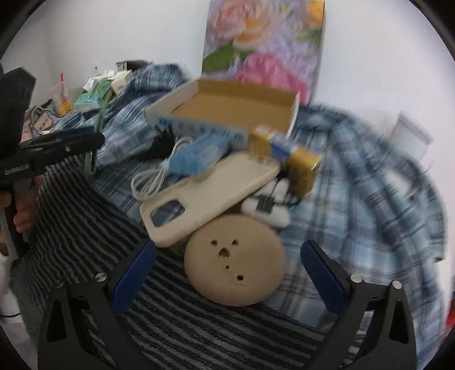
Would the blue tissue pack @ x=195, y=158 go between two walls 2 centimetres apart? no
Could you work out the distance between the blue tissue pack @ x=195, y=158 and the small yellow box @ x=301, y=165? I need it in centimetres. 10.7 centimetres
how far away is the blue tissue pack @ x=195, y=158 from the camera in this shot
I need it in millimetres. 179 millimetres
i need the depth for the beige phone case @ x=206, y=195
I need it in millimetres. 174 millimetres
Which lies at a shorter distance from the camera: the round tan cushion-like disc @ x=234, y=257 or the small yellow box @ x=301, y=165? the round tan cushion-like disc
